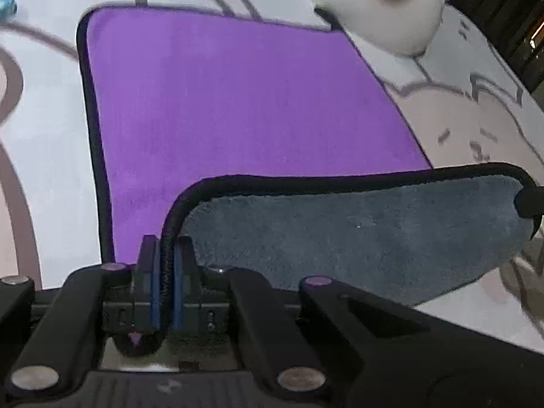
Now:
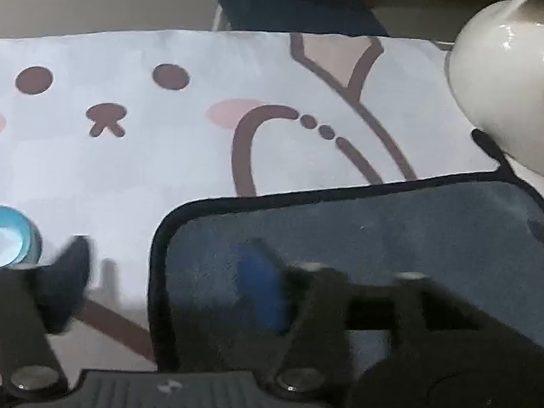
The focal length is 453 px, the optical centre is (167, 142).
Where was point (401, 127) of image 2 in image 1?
out of view
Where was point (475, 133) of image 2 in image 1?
[317, 10]
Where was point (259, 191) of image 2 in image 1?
[149, 1]
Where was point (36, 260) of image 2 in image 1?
[13, 13]
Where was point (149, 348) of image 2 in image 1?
[75, 53]
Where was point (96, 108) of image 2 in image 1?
out of view
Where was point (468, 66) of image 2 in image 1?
out of view
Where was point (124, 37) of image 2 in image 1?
out of view
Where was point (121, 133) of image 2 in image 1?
out of view
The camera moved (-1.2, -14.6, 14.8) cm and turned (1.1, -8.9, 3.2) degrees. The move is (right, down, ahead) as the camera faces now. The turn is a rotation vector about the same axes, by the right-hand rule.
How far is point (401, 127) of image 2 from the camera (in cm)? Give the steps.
In image 1: out of view, so can't triangulate
Estimated depth: about 29.2 cm
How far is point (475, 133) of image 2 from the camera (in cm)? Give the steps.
In image 1: (317, 10)
Lens distortion: too large to triangulate
Estimated depth: about 29.8 cm
